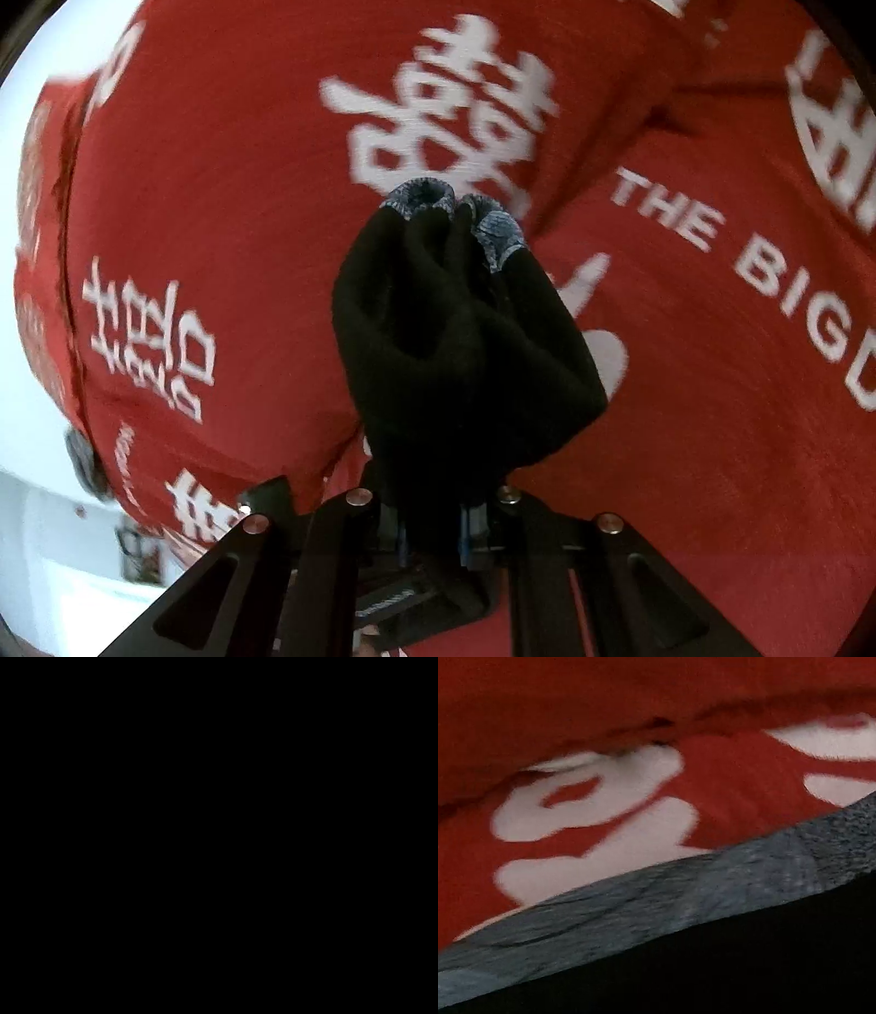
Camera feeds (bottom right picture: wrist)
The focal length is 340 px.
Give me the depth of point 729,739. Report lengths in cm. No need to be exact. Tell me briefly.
The depth of point 729,739 is 21 cm.

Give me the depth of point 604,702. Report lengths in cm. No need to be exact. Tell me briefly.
The depth of point 604,702 is 18 cm.

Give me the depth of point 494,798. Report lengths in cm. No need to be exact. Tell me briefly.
The depth of point 494,798 is 24 cm.

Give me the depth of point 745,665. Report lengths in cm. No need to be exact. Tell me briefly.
The depth of point 745,665 is 17 cm.

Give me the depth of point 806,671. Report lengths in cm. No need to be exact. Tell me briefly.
The depth of point 806,671 is 18 cm.

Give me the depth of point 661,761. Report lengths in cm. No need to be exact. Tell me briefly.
The depth of point 661,761 is 21 cm.

